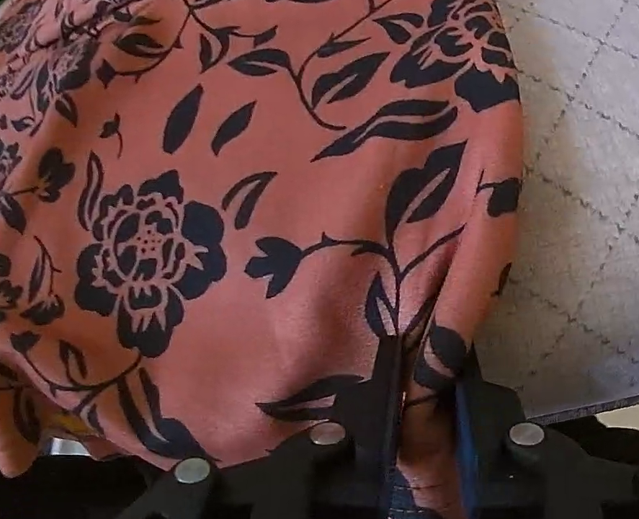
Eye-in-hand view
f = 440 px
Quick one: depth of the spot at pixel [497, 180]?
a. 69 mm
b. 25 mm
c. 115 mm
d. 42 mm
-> c
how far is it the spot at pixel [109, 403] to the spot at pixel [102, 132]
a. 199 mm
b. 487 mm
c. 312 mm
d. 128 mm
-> d
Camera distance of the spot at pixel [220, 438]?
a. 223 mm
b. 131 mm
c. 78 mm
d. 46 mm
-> b
